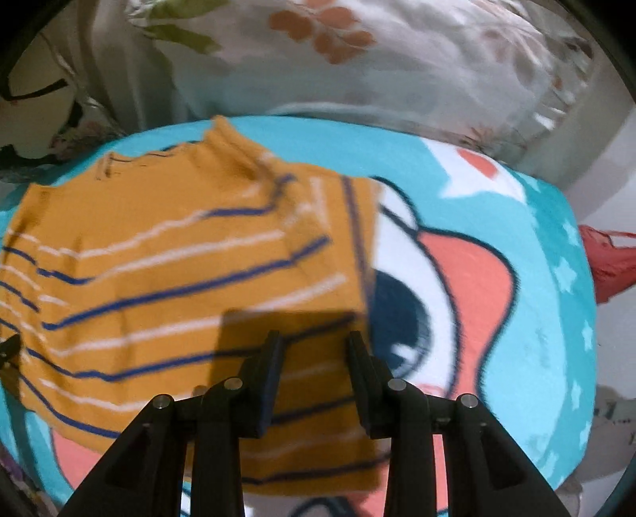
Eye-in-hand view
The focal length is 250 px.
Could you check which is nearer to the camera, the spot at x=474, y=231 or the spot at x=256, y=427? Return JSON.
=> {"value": "spot at x=256, y=427"}
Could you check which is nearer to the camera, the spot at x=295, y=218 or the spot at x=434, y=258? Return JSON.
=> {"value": "spot at x=295, y=218"}
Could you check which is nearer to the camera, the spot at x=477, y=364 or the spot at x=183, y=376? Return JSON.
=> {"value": "spot at x=183, y=376"}
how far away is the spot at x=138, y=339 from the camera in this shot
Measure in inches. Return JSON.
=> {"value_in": 4.3}
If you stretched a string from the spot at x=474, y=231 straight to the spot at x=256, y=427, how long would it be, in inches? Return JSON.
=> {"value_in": 9.0}
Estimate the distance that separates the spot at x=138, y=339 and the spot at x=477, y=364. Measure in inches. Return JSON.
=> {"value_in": 9.4}
